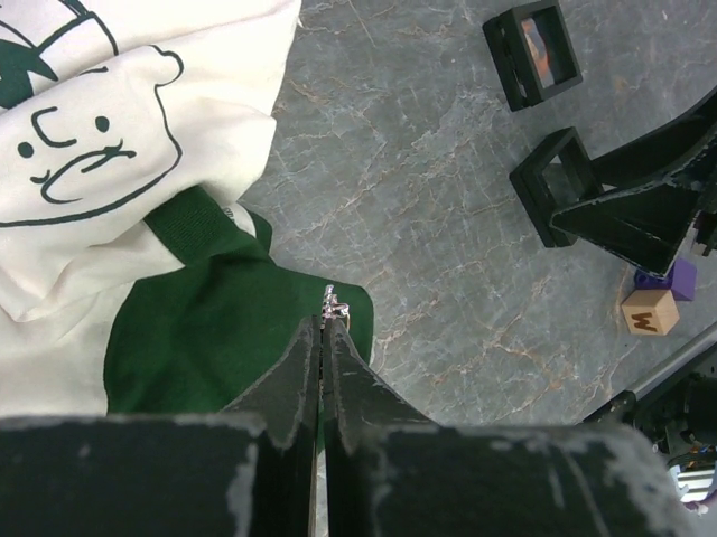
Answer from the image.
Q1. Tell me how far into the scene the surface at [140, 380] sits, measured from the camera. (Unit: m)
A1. 0.197m from the camera.

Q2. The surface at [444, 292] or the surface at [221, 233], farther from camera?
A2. The surface at [444, 292] sits farther back.

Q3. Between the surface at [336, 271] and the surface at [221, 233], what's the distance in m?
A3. Approximately 0.109m.

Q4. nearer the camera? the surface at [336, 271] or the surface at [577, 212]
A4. The surface at [336, 271] is nearer the lens.

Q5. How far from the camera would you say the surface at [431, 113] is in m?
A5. The surface at [431, 113] sits about 0.333m away.

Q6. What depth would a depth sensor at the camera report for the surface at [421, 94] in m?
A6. The surface at [421, 94] sits about 0.329m away.

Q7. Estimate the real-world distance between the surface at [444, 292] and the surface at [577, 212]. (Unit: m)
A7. ~0.106m

